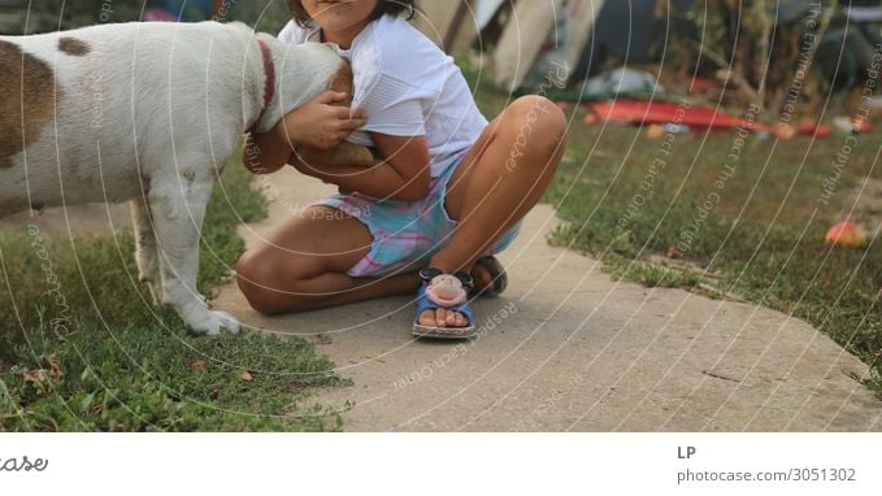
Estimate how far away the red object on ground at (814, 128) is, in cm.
631.2
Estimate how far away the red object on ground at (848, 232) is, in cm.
368.4
